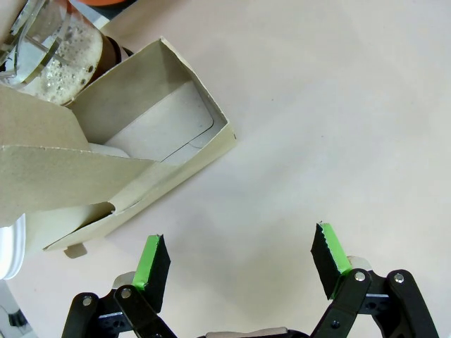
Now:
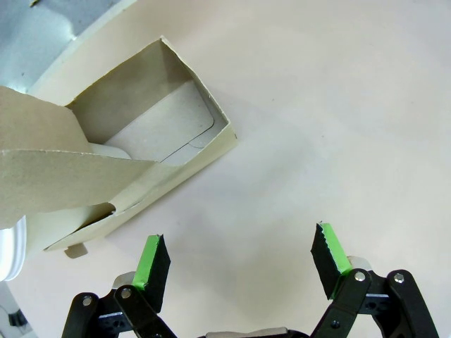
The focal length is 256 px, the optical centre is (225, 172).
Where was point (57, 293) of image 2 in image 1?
[57, 294]
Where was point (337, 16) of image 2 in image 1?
[336, 16]
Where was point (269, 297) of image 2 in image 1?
[269, 297]
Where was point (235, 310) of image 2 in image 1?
[234, 310]
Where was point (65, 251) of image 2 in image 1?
[65, 251]
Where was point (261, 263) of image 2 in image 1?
[261, 262]
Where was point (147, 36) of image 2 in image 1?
[147, 37]
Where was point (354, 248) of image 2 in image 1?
[353, 247]
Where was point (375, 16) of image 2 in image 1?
[374, 16]
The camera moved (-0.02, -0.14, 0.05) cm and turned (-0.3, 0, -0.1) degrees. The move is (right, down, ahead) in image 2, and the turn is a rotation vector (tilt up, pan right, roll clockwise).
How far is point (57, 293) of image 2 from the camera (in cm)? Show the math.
Match in image 1: (57, 294)
Lens distortion: too large to triangulate
Estimated depth ≈ 26.7 cm
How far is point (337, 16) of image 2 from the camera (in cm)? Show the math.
Match in image 1: (336, 16)
Lens distortion: too large to triangulate
Estimated depth ≈ 23.5 cm
